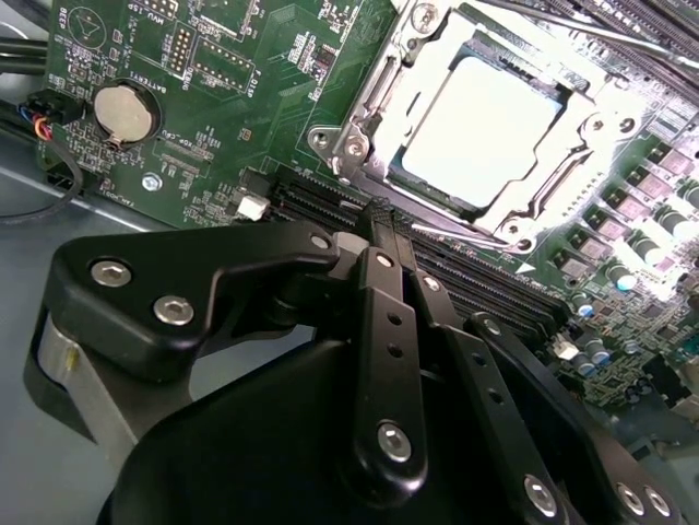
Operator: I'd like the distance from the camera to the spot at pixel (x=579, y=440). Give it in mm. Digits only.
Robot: 87
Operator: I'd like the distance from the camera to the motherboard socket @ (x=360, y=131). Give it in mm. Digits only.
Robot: 152
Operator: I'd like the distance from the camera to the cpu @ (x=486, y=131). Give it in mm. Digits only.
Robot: 148
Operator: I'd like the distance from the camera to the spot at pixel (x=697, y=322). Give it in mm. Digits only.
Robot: 199
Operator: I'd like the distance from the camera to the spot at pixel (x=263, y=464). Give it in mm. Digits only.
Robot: 61
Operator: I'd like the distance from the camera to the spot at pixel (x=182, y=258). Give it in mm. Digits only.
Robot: 85
